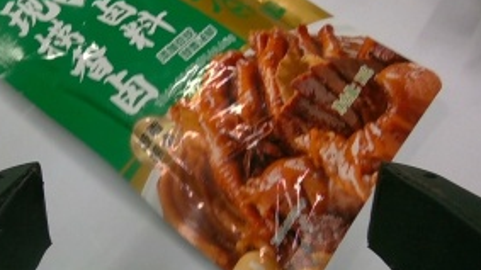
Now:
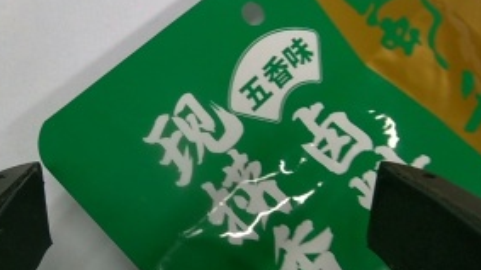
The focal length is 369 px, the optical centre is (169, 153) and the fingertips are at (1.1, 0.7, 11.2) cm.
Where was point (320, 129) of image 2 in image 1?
[108, 9]
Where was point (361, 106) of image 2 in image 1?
out of view
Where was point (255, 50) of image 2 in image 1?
out of view
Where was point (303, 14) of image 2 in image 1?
out of view
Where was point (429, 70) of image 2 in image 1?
out of view
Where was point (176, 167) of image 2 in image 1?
[19, 27]
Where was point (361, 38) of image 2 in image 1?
out of view
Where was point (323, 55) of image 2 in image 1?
out of view
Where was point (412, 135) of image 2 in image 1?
[160, 5]
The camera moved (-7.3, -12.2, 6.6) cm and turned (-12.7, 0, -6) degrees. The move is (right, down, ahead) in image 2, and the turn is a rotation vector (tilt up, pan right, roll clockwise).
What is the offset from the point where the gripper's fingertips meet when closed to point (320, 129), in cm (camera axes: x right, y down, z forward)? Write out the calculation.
In image 1: (108, 9)
Lens distortion: small
Corrected for the turn = (108, 9) rotated by (12.7, 0, 6) degrees = (122, -103)
Disparity in y = -103 - 129 = -232 px
Pixels from centre = -103 - 153 = -256 px
Depth = (focal length * move down - pixels from centre * move ahead) / disparity = (369 * (-12.2) - (-256) * 6.6) / (-232) = (-4501.8 - (-1689.6)) / (-232) = -2812.2 / (-232) = 12.1 cm
Right of the camera = (x - centre x) * depth / focal length = (320 - 169) * 12.1 / 369 = 5.0 cm
Down from the camera = (y - centre y) * depth / focal length = (129 - 153) * 12.1 / 369 = -0.8 cm
From the fingertips = (right, down, depth) - fingertips = (5.0, -0.8, 12.1) - (1.1, 0.7, 11.2) = (3.9, -1.5, 0.9) cm
Would the fingertips close on that exact spot? maybe
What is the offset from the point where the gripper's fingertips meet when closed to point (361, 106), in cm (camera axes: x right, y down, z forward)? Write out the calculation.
In image 1: out of view, so can't triangulate
Depth ~ 12.1 cm
Right of the camera = (x - centre x) * depth / focal length = (361 - 169) * 12.1 / 369 = 6.3 cm
Down from the camera = (y - centre y) * depth / focal length = (106 - 153) * 12.1 / 369 = -1.5 cm
From the fingertips = (right, down, depth) - fingertips = (6.3, -1.5, 12.1) - (1.1, 0.7, 11.2) = (5.2, -2.2, 0.9) cm
Would the fingertips close on that exact spot? no
